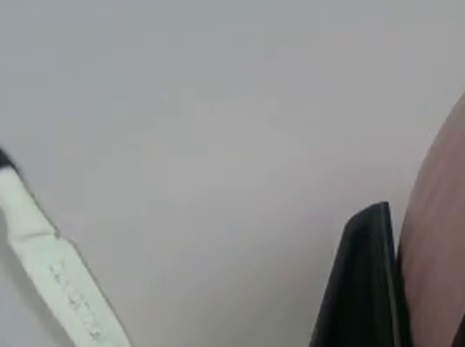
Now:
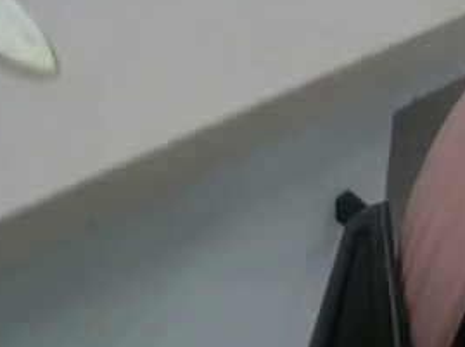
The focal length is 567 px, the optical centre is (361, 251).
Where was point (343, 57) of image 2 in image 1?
out of view
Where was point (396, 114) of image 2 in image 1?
out of view
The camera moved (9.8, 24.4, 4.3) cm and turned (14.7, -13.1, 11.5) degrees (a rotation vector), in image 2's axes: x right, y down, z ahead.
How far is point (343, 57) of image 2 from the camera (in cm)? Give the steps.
Same point in image 1: out of view, so can't triangulate
Estimated depth ≈ 26.3 cm
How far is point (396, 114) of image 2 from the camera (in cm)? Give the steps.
Same point in image 1: out of view, so can't triangulate
Estimated depth ≈ 32.9 cm
